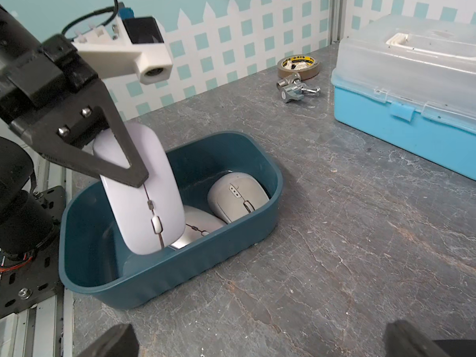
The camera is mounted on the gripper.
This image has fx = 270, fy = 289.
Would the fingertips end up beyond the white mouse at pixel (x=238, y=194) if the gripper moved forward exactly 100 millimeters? nope
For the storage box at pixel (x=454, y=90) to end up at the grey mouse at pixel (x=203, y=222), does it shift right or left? left
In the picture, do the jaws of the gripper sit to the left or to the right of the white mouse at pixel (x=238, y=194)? right
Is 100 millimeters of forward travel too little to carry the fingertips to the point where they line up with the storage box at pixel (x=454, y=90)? yep
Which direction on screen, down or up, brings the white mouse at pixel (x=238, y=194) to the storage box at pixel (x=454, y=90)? up
